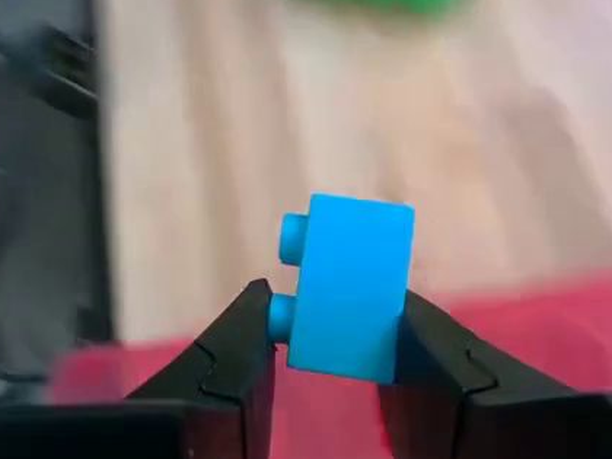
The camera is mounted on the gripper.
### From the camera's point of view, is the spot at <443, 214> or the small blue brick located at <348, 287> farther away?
the spot at <443, 214>

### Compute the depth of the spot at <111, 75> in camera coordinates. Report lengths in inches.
about 13.9 inches

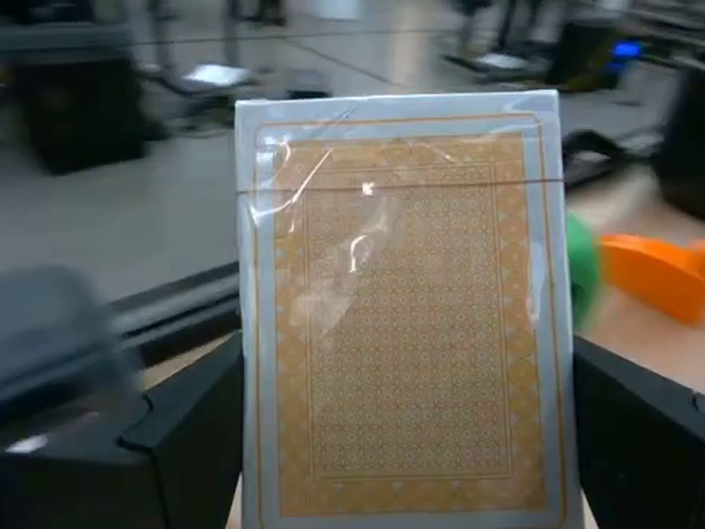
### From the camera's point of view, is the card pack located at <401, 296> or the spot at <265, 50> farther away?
the spot at <265, 50>

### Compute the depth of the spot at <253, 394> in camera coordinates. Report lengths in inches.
about 3.6 inches

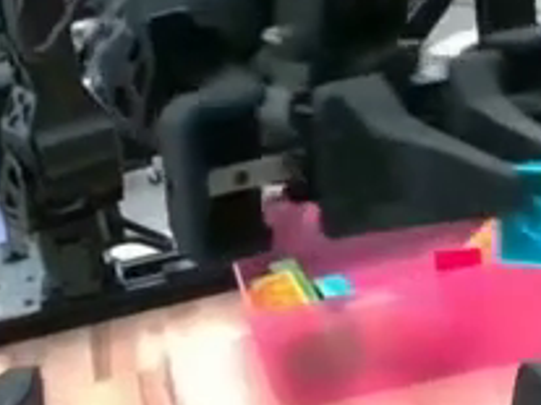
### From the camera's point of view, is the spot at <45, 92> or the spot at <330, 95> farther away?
the spot at <45, 92>

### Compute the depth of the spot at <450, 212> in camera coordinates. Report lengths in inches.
about 11.1 inches

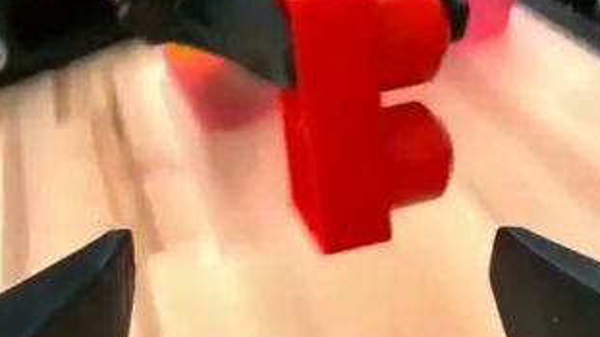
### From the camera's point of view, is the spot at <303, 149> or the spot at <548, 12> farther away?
the spot at <548, 12>

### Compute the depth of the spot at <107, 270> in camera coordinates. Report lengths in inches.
about 3.5 inches

